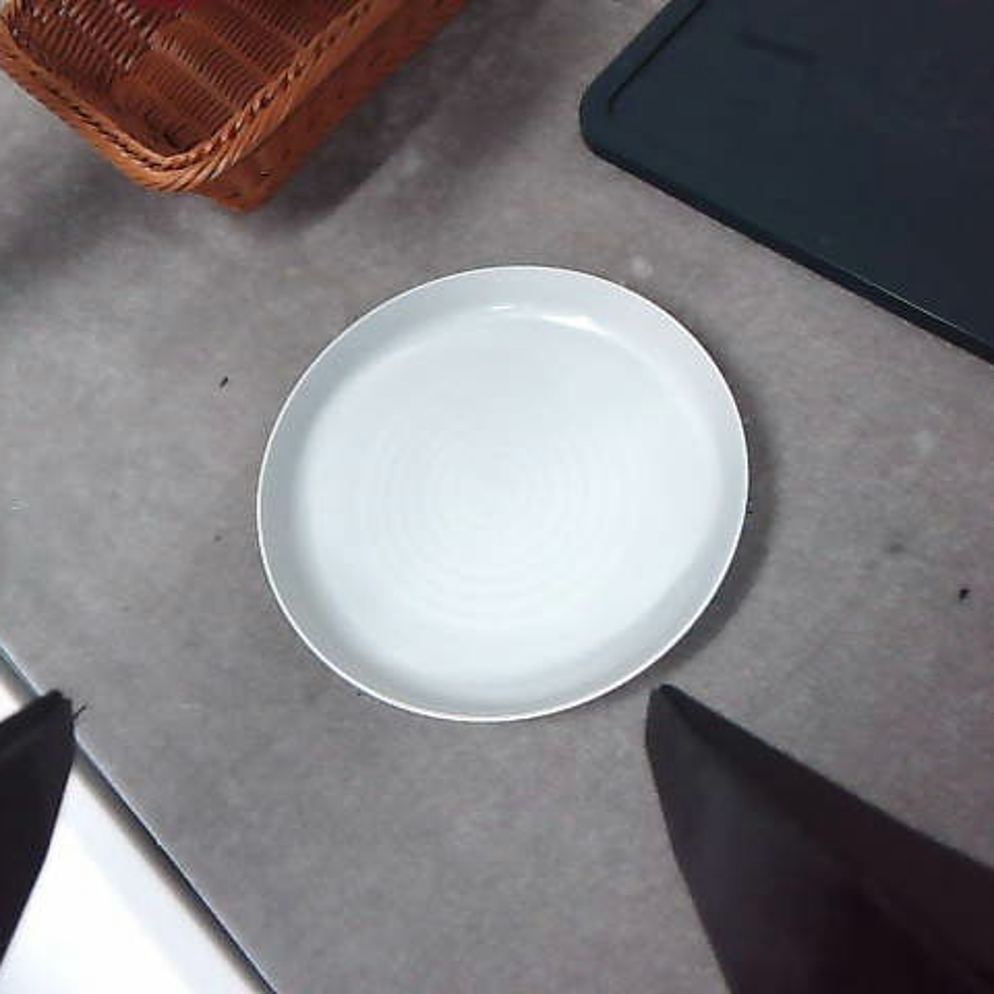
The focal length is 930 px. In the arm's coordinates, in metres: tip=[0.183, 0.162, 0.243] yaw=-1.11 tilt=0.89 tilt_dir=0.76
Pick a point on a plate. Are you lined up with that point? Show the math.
Plate: pixel (504, 487)
Going straight down, the gripper lands at: (580, 872)
Gap right in the picture ≈ -0.015 m
Gap up in the picture ≈ 0.139 m
Picture right, in the arm's axes = (cos(yaw), sin(yaw)) = (cos(-1.11), sin(-1.11)) = (0.445, -0.896)
Picture up, in the arm's axes = (-sin(yaw), cos(yaw)) = (0.896, 0.445)
Move = gap right × picture right + gap up × picture up = -0.015 × (0.445, -0.896) + 0.139 × (0.896, 0.445) = (0.118, 0.075) m
Target = tip + move = (0.183, 0.162) + (0.118, 0.075) = (0.301, 0.237) m
Distance to move = √(0.118² + 0.075²) = 0.140 m
Lined up (within 0.02 m)? 0.140 ≥ 0.02, so no
